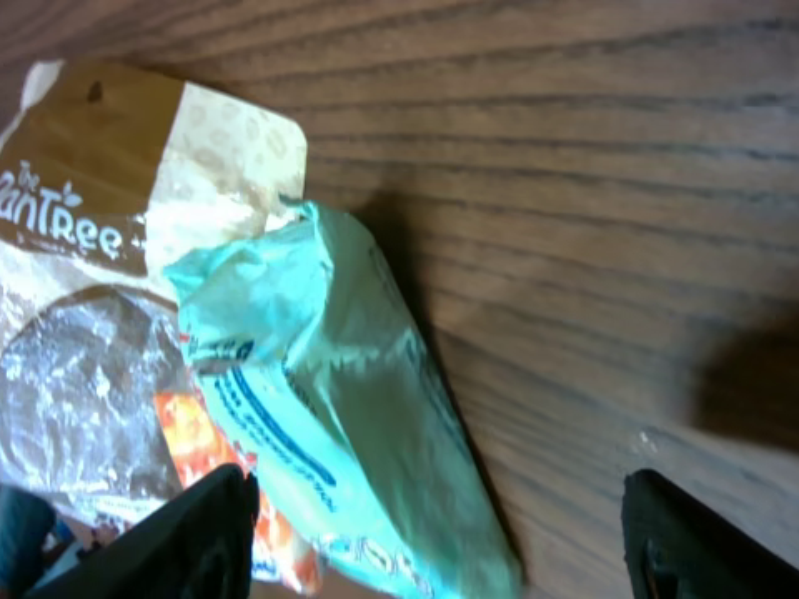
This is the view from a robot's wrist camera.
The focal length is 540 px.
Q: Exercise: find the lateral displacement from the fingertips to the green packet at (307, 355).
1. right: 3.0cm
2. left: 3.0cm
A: 2.
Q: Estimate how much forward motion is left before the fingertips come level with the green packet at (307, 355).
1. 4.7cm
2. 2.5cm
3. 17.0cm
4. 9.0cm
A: 2.
